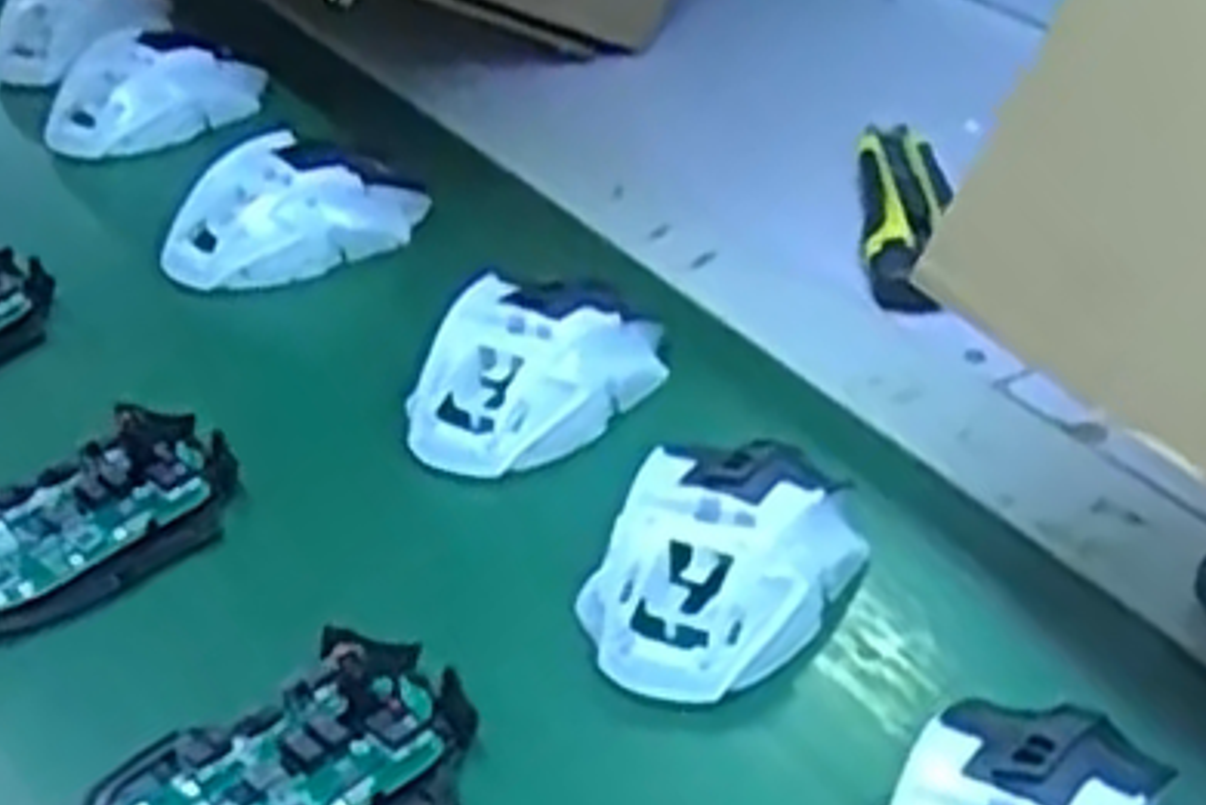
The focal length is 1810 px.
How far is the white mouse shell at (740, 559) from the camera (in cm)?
54.2
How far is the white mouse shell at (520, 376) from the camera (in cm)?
63.2
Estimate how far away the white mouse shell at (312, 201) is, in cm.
74.7
